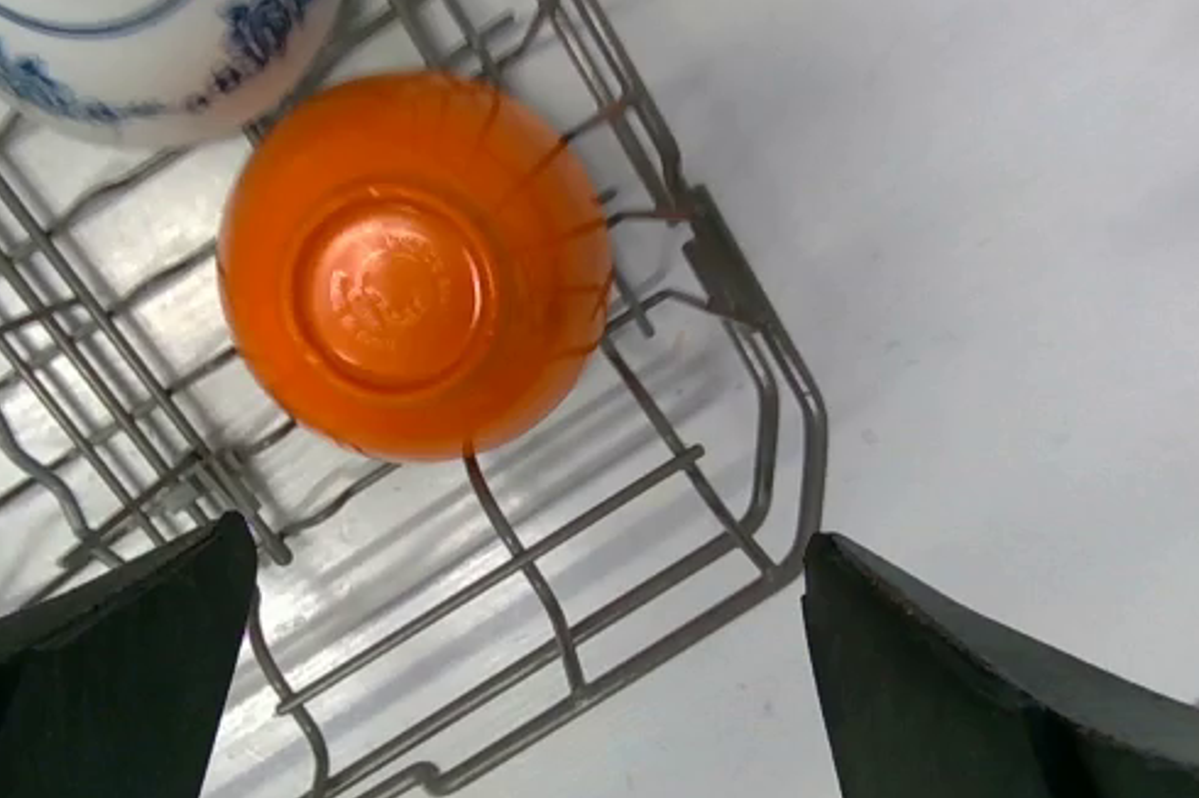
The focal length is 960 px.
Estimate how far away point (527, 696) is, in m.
0.348
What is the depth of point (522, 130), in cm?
25.7
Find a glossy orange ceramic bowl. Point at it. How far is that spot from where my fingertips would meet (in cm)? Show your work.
Where the fingertips would meet: at (526, 548), depth ≈ 14.9 cm
Glossy orange ceramic bowl: at (417, 263), depth ≈ 23.8 cm
Ahead = object depth - fingertip depth = 23.8 - 14.9 = 8.9 cm
Right of the fingertips ≈ -3.1 cm
Down from the fingertips ≈ -6.0 cm
Total distance = √(ahead² + right² + down²) = √(8.9² + (-3.1)² + (-6.0)²) = 11.2 cm
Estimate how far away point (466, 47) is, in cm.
29.0
